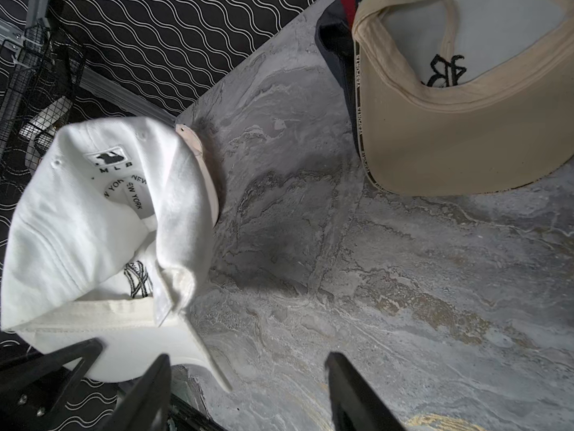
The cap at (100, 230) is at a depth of 19.7 centimetres.
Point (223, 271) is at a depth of 51.8 centimetres.
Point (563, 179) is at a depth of 26.2 centimetres.
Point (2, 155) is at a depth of 53.8 centimetres.
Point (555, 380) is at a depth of 23.3 centimetres.
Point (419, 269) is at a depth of 30.9 centimetres.
